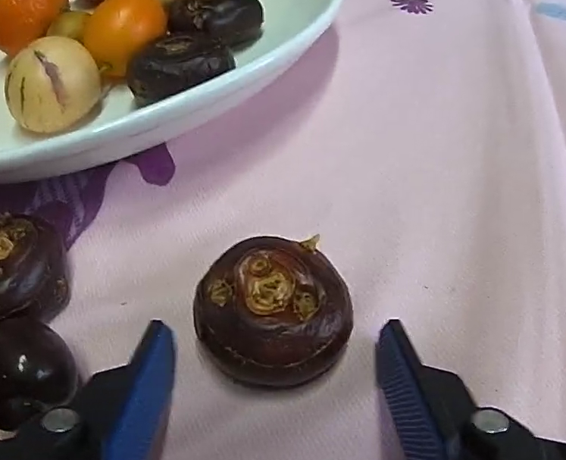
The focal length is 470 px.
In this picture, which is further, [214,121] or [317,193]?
[214,121]

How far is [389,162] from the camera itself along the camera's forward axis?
0.557ft

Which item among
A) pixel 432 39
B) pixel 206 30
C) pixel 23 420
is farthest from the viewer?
pixel 432 39

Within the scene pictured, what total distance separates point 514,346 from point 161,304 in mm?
104

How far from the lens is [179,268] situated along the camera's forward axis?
0.470ft

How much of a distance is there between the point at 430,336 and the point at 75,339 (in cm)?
10.5

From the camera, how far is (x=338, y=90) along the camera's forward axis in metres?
0.195

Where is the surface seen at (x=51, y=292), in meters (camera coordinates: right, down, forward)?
(-0.069, 0.019, 0.126)

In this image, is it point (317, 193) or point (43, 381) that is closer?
point (43, 381)

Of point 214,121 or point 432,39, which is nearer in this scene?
point 214,121

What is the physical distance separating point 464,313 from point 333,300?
0.150 feet

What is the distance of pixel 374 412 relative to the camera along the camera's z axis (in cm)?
11.5

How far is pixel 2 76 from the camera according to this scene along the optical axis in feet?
0.654

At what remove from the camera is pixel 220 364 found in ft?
0.373

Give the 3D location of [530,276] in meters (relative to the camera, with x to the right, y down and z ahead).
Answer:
(0.078, 0.015, 0.132)

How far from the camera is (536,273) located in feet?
0.434

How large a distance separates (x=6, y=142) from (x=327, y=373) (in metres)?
0.155

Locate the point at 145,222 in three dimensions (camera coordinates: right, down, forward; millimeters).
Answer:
(-47, -2, 153)

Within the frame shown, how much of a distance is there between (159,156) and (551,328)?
0.476 feet

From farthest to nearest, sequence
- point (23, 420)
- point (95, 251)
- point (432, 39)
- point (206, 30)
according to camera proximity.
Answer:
point (432, 39) → point (206, 30) → point (95, 251) → point (23, 420)

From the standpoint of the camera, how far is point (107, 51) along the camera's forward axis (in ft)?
0.557

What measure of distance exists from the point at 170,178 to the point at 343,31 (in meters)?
0.128

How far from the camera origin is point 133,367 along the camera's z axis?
0.095 meters
